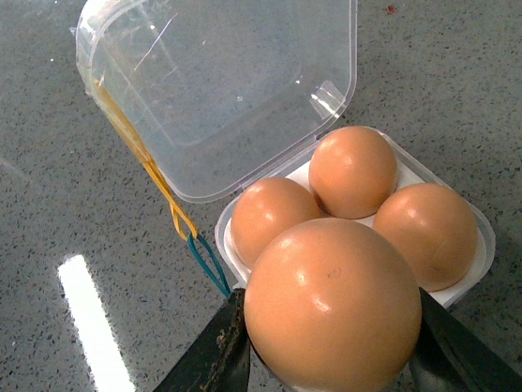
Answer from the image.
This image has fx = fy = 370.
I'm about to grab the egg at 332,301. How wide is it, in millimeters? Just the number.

39

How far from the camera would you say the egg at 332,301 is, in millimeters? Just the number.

74

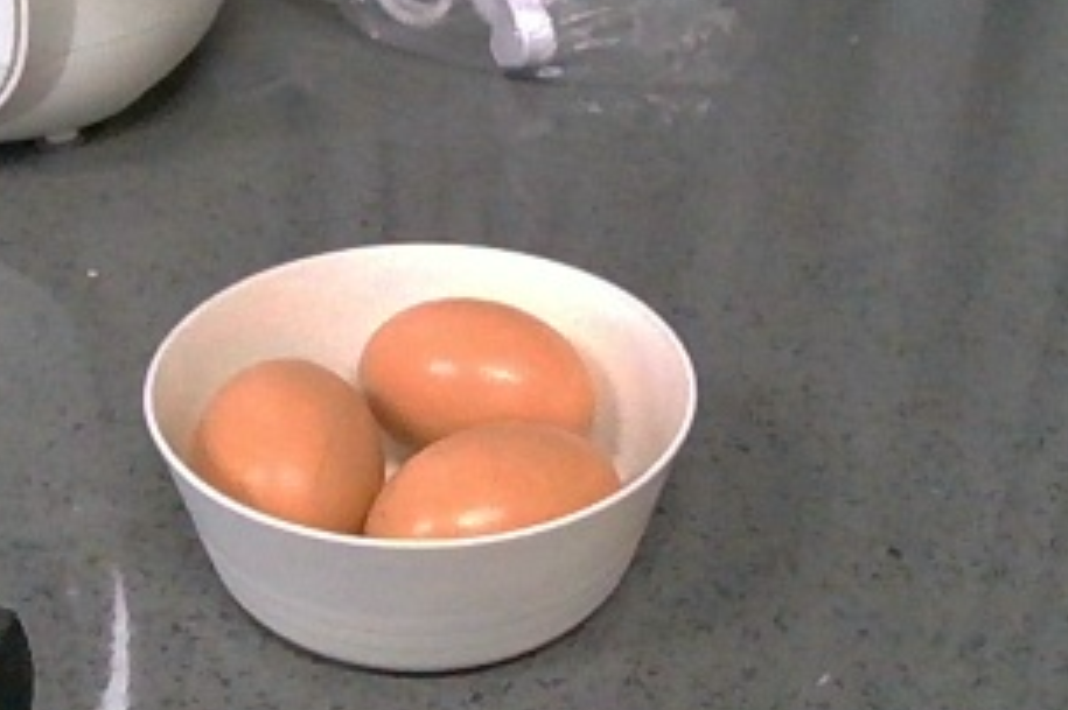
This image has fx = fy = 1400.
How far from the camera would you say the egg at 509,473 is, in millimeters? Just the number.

276

